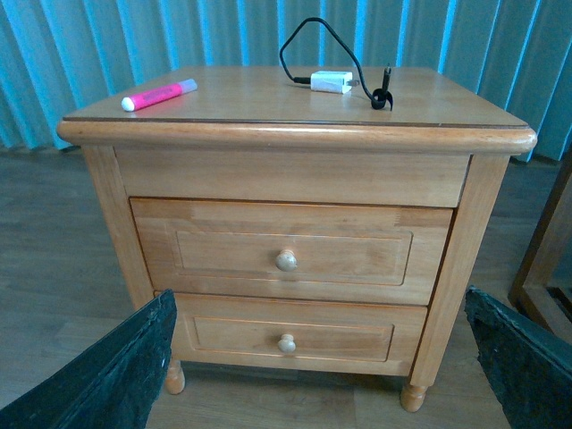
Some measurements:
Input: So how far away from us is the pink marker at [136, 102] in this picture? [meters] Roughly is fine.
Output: 0.36 m
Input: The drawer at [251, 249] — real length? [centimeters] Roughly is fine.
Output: 35 cm
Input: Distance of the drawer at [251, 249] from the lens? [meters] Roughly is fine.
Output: 0.42 m
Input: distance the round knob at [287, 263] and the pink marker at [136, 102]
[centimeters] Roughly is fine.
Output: 24 cm
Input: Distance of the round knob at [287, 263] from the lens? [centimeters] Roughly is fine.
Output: 41 cm
